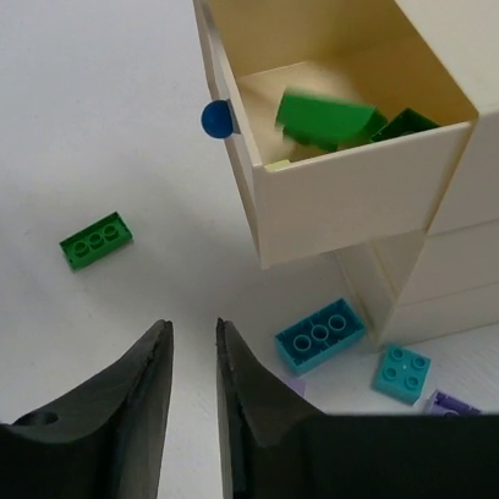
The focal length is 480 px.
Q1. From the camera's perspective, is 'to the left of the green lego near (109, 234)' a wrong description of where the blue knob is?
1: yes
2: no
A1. 1

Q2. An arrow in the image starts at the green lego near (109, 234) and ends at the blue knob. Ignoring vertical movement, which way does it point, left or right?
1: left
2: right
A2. 2

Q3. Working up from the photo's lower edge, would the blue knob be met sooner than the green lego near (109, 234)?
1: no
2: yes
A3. 1

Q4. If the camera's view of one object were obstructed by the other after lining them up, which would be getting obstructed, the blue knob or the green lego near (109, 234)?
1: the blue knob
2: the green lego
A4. 2

